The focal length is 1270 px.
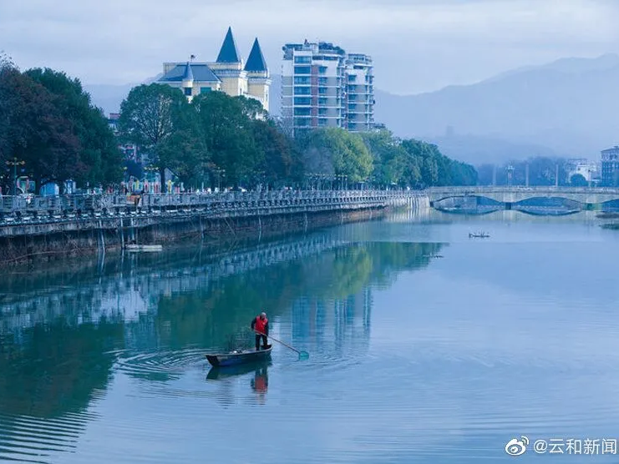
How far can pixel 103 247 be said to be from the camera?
78.1 m

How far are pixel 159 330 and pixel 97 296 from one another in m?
11.3

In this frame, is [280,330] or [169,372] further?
[280,330]

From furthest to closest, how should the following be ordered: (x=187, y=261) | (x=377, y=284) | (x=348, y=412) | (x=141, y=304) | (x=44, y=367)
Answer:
(x=187, y=261)
(x=377, y=284)
(x=141, y=304)
(x=44, y=367)
(x=348, y=412)

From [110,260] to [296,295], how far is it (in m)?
19.0

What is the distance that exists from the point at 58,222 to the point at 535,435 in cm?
4597

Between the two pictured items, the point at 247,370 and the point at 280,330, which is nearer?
the point at 247,370

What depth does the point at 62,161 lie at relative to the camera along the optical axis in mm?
78860

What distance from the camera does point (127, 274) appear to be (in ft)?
220

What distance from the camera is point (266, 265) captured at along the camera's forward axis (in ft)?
252

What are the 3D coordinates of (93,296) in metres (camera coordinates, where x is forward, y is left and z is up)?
(56.33, 9.59, -2.87)

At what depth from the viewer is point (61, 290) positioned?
57770 millimetres

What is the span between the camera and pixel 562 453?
28459 millimetres

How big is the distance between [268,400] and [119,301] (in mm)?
22889

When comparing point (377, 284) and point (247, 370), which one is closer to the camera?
point (247, 370)

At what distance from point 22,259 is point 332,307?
2107cm

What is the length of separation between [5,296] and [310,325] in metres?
14.8

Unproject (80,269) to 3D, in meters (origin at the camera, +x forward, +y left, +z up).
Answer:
(67.68, 12.19, -2.02)

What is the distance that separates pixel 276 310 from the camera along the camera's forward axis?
52.4m

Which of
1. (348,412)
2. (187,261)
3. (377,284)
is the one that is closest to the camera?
(348,412)

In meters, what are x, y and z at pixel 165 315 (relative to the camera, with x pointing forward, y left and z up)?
(50.62, 5.72, -3.31)

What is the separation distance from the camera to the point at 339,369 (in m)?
37.6

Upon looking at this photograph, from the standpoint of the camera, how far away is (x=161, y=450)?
28091 mm
